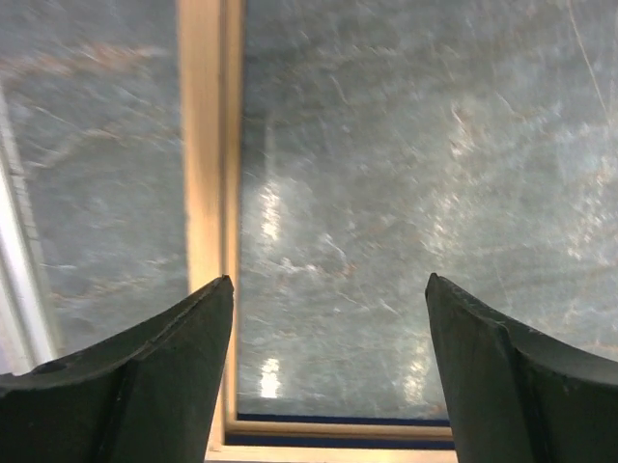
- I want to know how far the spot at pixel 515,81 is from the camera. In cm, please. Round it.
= 18
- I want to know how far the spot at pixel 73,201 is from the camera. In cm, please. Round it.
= 21
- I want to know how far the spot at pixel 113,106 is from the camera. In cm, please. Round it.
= 19
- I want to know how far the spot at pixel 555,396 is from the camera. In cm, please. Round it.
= 6
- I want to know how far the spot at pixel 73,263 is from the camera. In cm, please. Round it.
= 22
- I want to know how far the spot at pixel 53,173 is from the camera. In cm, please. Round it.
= 20
